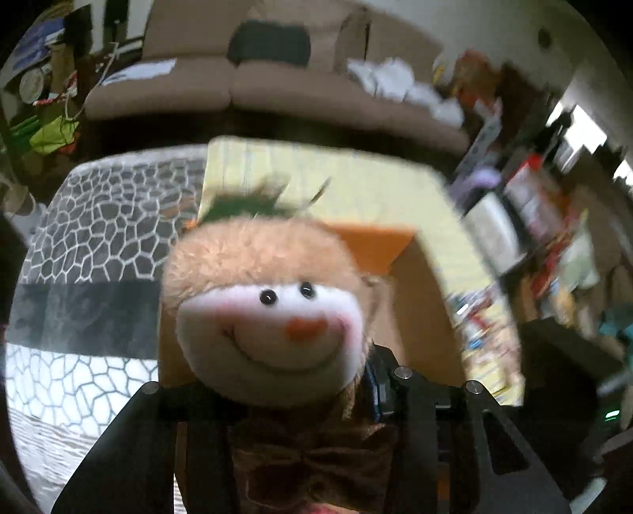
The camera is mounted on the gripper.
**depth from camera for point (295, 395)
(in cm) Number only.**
7.2

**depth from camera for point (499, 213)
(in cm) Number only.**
40.3

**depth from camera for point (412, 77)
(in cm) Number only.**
97.3

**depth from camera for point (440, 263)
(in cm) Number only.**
38.7

